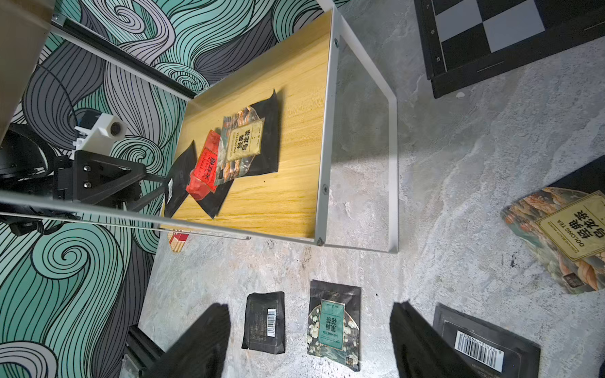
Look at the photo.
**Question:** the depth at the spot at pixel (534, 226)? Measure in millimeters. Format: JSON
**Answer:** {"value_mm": 205}

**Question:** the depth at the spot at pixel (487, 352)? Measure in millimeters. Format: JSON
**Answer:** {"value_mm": 211}

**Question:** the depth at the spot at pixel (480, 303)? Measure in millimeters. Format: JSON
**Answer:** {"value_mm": 222}

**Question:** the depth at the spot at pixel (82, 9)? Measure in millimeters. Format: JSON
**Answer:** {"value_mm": 572}

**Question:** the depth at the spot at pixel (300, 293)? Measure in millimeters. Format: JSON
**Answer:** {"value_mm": 350}

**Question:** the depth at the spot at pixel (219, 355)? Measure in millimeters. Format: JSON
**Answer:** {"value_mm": 83}

